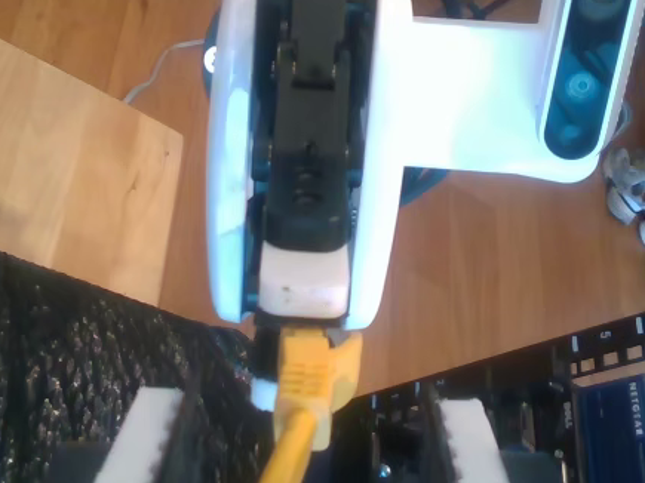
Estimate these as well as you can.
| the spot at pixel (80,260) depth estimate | 735 millimeters |
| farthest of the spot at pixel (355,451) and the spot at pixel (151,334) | The spot at pixel (355,451) |
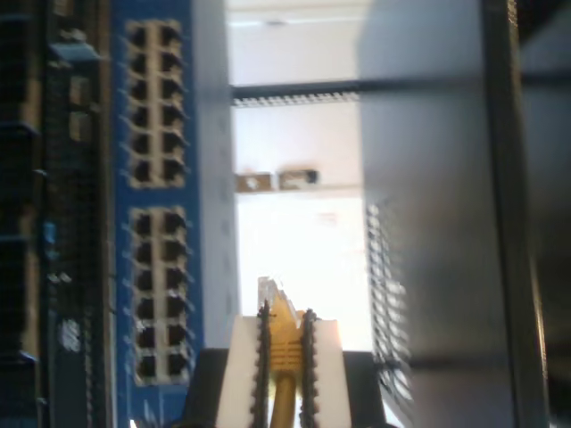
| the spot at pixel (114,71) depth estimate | 278 millimeters |
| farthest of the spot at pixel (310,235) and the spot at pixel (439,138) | The spot at pixel (310,235) |
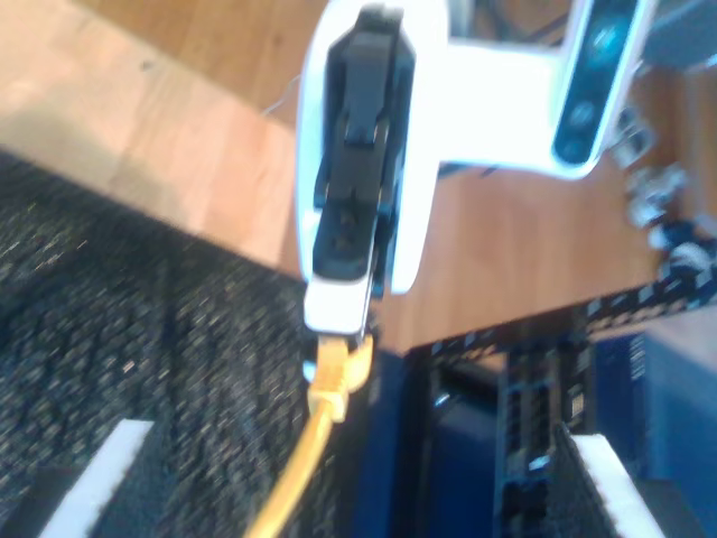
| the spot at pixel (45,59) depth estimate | 644 millimeters |
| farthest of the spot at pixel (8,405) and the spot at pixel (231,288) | The spot at pixel (231,288) |
